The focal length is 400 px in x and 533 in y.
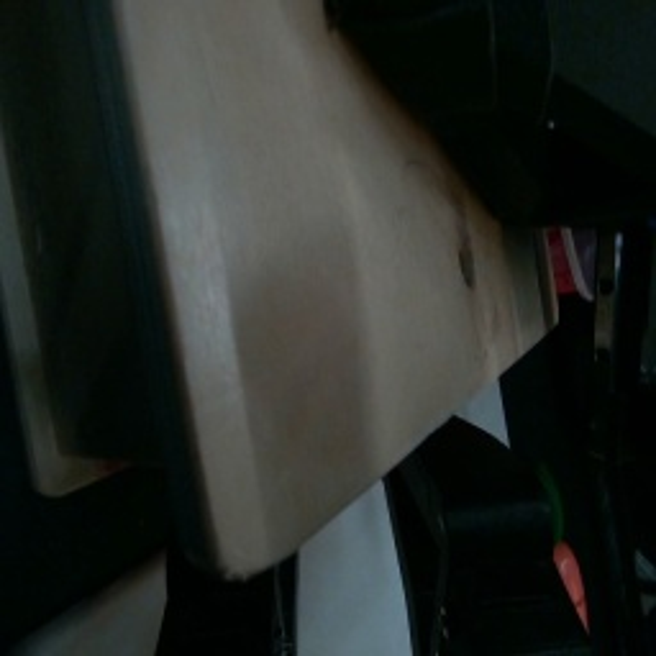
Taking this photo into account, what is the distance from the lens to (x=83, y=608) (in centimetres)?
10.4

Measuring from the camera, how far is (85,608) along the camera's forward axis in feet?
0.343
